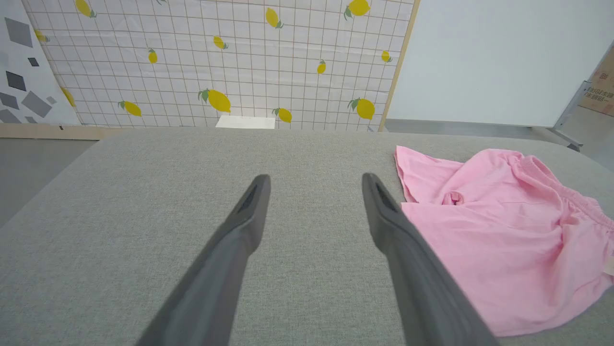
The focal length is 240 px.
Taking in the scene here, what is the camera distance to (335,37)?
0.802 meters

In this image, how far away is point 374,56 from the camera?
33.51 inches

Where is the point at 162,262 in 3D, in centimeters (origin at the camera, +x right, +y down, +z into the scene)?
(-14.1, 9.8, 22.4)

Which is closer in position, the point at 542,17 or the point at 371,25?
the point at 371,25

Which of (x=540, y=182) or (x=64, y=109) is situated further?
(x=64, y=109)

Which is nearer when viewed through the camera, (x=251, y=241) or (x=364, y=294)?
(x=251, y=241)

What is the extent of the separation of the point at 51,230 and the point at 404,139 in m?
0.548

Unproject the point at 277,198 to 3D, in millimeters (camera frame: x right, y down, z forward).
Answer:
(-36, 46, 299)

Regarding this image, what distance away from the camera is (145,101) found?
0.881 m

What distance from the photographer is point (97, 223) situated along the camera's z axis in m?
0.257

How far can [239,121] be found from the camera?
0.918 m

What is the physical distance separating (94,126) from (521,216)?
132.9 cm

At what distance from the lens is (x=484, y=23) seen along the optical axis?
38.20 inches

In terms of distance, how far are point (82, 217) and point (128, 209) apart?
5.2 centimetres

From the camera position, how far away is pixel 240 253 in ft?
0.241

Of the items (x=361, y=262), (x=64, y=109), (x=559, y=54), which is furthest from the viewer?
(x=559, y=54)

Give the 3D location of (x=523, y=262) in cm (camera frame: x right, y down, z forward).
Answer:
(23.2, 10.7, 23.9)

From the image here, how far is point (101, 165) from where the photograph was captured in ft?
1.132

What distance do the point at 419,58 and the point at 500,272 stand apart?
1040mm

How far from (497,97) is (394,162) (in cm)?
121.4

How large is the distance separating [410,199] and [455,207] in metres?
0.054

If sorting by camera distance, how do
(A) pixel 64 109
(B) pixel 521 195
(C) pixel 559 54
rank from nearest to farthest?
(B) pixel 521 195 < (A) pixel 64 109 < (C) pixel 559 54

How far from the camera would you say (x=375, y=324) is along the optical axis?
0.199 m
